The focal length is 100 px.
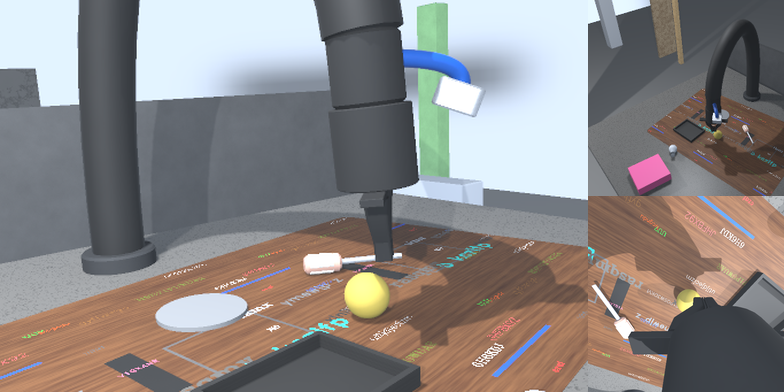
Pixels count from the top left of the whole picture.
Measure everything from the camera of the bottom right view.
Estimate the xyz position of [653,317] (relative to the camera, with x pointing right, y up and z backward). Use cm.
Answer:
(-6.5, -4.6, -20.3)

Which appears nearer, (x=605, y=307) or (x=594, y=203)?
(x=594, y=203)

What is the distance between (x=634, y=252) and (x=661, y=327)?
5.76 inches

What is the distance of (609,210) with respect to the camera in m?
0.140

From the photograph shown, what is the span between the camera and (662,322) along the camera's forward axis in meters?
0.208

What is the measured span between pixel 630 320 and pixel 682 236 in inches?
7.12

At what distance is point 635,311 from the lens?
0.198 metres

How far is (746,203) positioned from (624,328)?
0.893 ft

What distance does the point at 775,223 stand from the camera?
0.148 meters

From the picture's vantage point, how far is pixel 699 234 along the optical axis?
15.2 cm

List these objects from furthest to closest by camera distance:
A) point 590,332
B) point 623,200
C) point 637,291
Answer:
point 590,332 > point 637,291 > point 623,200

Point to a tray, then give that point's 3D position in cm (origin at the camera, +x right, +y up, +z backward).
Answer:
[769,302], at (15.2, -1.5, -19.1)

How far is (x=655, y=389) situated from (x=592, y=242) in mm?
370

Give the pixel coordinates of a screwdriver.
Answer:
(619, 322)

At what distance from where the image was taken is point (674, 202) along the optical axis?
0.453ft

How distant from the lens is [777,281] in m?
0.179

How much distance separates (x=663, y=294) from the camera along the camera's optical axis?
0.609ft

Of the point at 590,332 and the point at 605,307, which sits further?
the point at 590,332

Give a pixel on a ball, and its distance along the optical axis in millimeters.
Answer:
(686,299), 150 millimeters

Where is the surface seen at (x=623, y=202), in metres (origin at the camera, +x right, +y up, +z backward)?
(-0.083, 0.122, -0.137)
